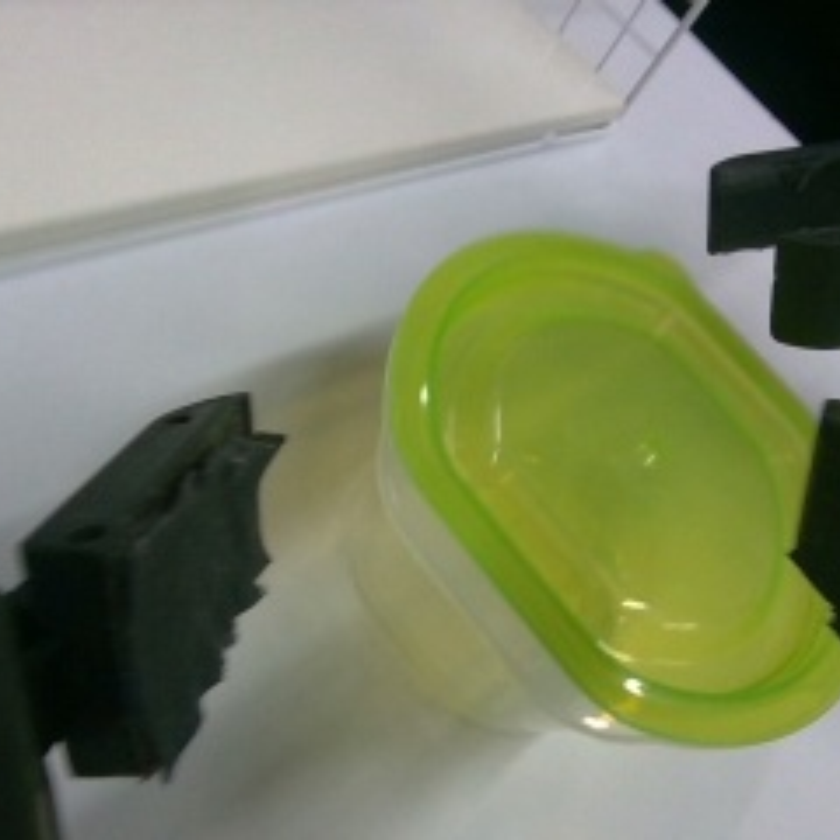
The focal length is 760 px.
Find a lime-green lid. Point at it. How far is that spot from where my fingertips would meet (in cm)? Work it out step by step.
Where the fingertips would meet: pixel (527, 471), depth ≈ 11.4 cm
Lime-green lid: pixel (603, 432), depth ≈ 14.3 cm
Forward = object depth - fingertip depth = 14.3 - 11.4 = 2.9 cm
Right of the fingertips ≈ 1.7 cm
Down from the fingertips ≈ -0.5 cm
Distance = √(forward² + right² + down²) = √(2.9² + 1.7² + (-0.5)²) = 3.4 cm
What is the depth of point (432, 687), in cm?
16.3
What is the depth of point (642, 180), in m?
0.336
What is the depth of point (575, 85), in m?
0.323
